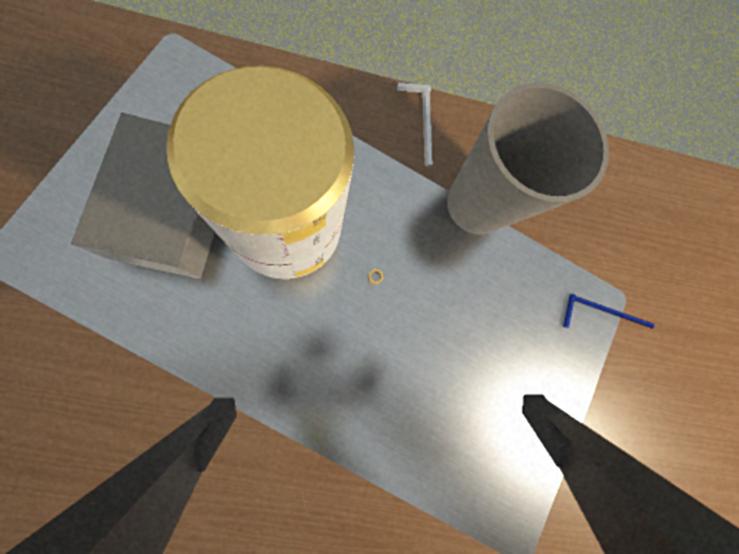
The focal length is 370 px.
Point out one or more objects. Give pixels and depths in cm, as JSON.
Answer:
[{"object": "nut", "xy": [378, 273], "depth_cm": 25.2}, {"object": "hex key", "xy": [425, 117], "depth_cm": 27.8}, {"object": "cup", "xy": [534, 153], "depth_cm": 23.5}, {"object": "box", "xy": [142, 205], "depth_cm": 20.5}, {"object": "can", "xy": [264, 166], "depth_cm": 14.3}]

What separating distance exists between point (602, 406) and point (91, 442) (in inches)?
13.05

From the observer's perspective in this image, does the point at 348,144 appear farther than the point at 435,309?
No

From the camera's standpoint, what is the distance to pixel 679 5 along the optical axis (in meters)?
1.53

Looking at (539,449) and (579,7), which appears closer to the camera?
(539,449)

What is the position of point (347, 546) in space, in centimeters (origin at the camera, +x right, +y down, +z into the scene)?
(-1.4, 16.4, 22.2)

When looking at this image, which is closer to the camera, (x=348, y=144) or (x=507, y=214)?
(x=348, y=144)

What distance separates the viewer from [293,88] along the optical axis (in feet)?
0.49

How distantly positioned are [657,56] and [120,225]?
199.0 centimetres

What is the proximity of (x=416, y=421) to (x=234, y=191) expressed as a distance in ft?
0.60

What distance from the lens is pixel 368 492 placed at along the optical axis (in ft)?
0.75

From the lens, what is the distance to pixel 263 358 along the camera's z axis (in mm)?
235

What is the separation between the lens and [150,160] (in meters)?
0.21

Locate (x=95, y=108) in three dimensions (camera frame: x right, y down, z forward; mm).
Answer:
(-186, -114, 249)

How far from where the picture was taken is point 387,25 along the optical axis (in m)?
1.32

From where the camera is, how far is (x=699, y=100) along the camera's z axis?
57.09 inches

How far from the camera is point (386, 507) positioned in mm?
229

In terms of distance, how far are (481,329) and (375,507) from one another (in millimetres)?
133
